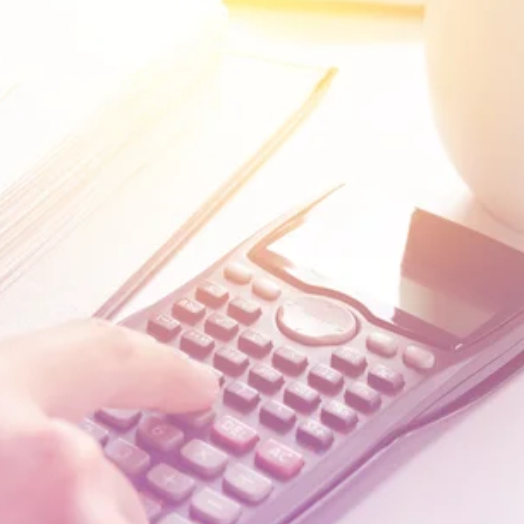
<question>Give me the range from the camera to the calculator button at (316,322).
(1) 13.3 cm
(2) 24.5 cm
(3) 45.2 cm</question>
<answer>3</answer>
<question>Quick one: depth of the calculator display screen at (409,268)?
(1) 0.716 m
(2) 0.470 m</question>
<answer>2</answer>
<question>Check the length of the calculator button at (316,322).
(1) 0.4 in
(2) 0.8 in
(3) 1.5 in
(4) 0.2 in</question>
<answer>2</answer>
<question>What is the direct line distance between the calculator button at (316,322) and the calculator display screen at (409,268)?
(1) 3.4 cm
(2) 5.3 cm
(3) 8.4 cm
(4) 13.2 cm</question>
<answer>1</answer>
